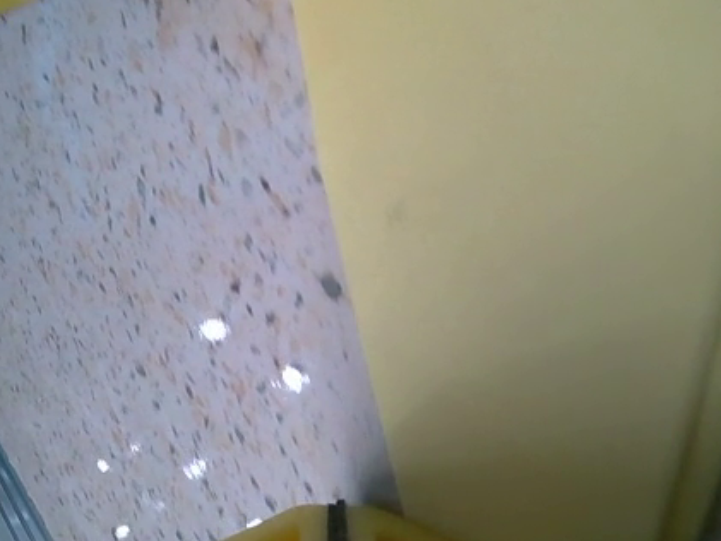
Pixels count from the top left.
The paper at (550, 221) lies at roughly 6.0 centimetres from the camera.
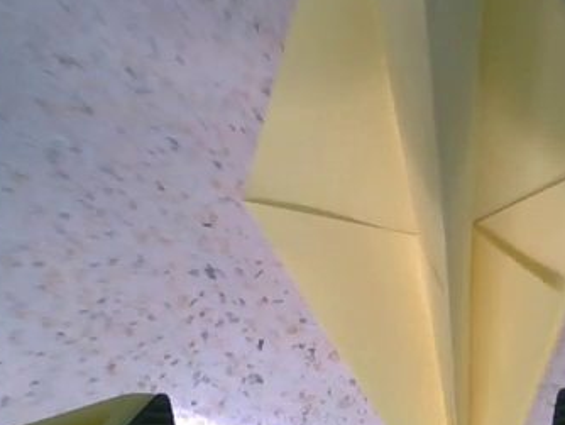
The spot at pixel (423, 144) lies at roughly 17.8 centimetres from the camera.
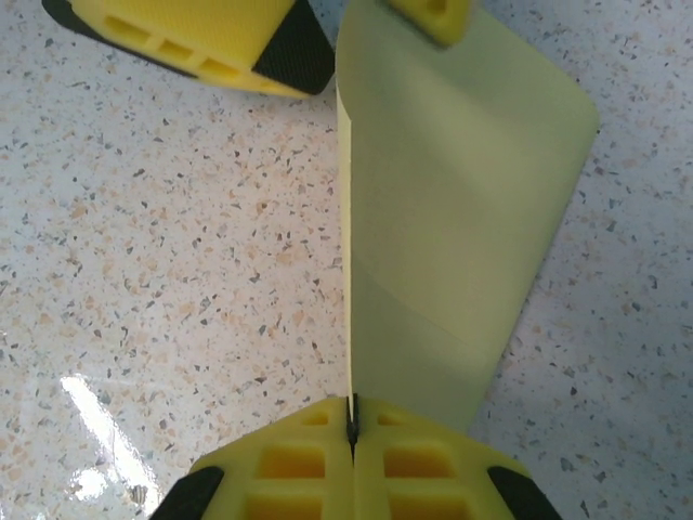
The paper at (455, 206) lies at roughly 14.2 centimetres from the camera.
